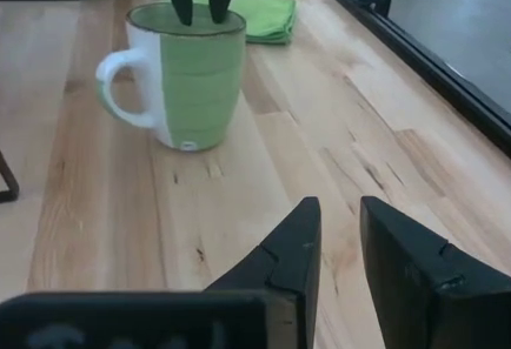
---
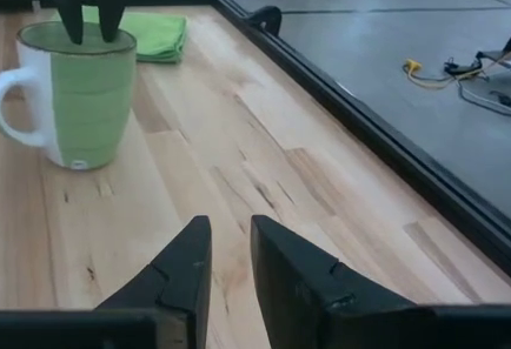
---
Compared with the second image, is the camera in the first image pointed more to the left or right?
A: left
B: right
A: left
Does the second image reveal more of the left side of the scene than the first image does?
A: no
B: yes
A: no
